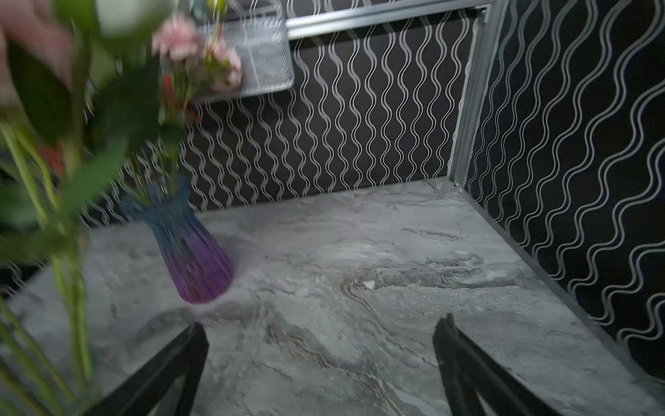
Operator: Which side of the fingers is the ribbed purple-to-blue vase at x=194, y=260 on, and how far over (inches)? Answer in JSON. Positive means right.
Robot: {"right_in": -8.5}
Operator: What's the range from the camera to the ribbed purple-to-blue vase at x=194, y=260 (inches)? Answer in JSON.
Robot: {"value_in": 16.0}
